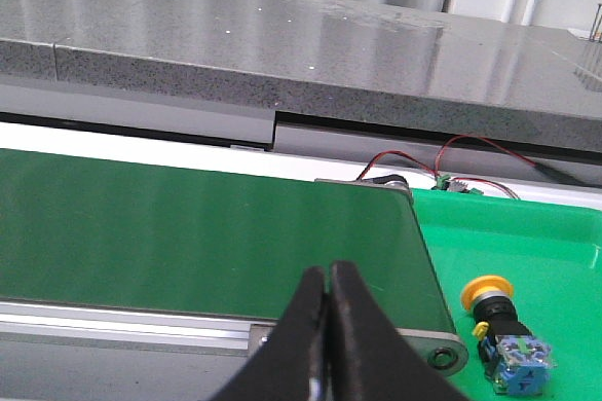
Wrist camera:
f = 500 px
### Along the approach vector, what's the offset from the TCP to the green tray at (x=596, y=270)? Tell me briefly.
It's 29.8 cm.

### does the gripper need to shift left to line up with the green tray at (x=596, y=270)
no

